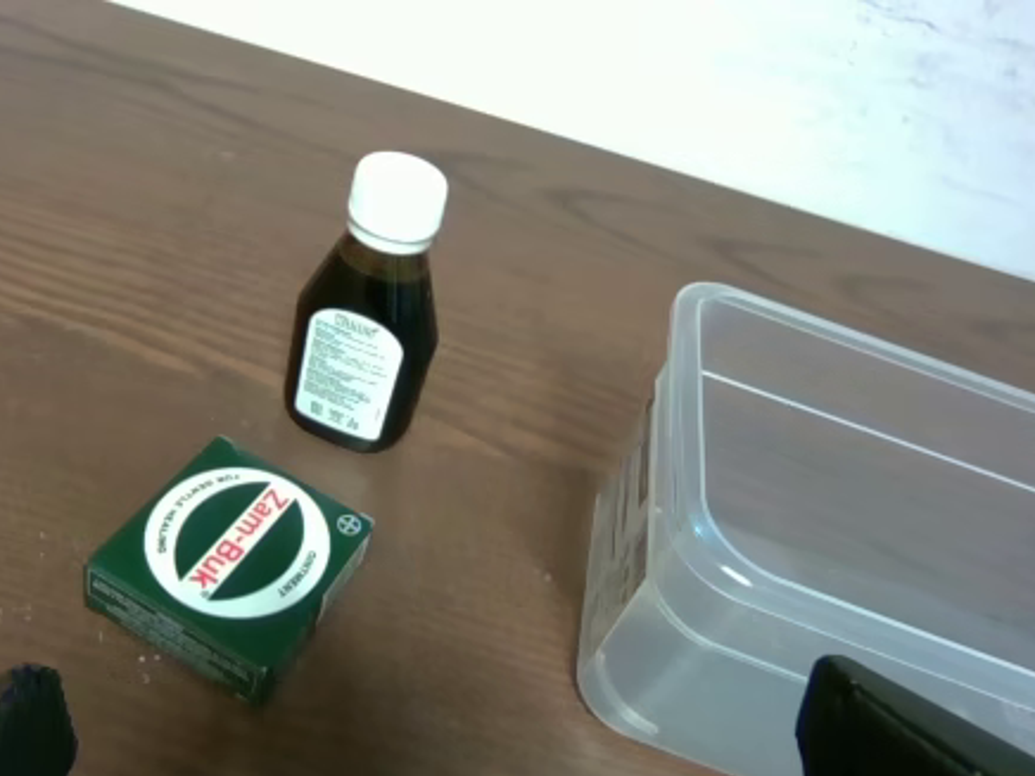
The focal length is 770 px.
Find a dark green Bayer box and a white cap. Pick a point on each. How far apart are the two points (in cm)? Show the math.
Dark green Bayer box: pixel (217, 573), depth ≈ 23.0 cm
White cap: pixel (397, 200), depth ≈ 24.1 cm
Gap in the image plane ≈ 12.6 cm
Depth gap = 24.1 − 23.0 = 1.1 cm
Distance = √(gap in the image plane² + depth gap²) = √(12.6² + 1.1²) = 12.6 cm
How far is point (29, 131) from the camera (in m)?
0.41
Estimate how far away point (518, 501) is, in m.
0.31
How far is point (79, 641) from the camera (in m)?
0.23
